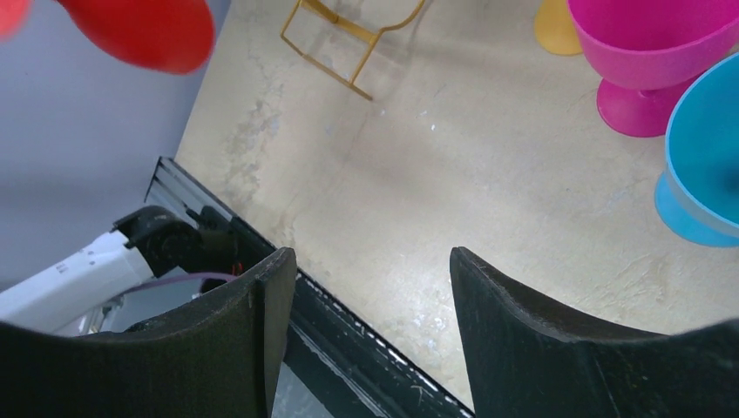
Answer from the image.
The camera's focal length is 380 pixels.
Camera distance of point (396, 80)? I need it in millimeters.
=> 446 mm
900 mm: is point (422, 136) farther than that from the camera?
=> no
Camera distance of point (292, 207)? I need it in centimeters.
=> 52.0 cm
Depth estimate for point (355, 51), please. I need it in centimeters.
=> 48.5 cm
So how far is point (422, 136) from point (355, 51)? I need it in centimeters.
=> 16.0 cm
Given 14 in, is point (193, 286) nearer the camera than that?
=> no
